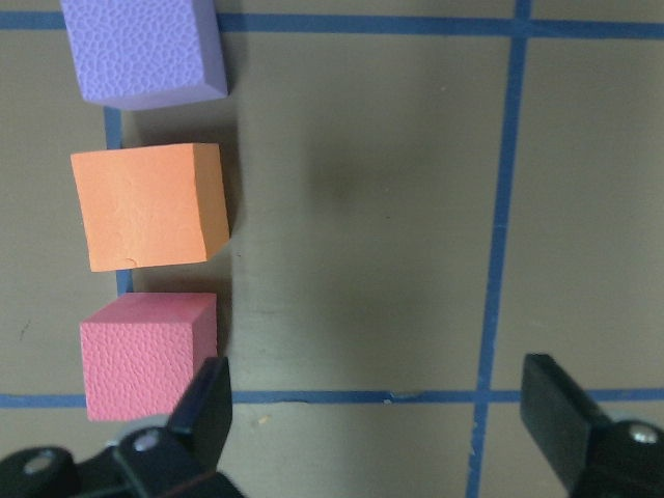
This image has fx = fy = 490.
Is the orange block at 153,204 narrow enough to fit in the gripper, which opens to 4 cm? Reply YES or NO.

NO

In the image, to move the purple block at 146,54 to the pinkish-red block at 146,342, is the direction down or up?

down

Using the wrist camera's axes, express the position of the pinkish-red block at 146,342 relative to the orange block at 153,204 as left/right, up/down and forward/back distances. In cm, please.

left 0.8, down 7.3, forward 1.2

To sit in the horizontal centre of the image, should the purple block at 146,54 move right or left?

right

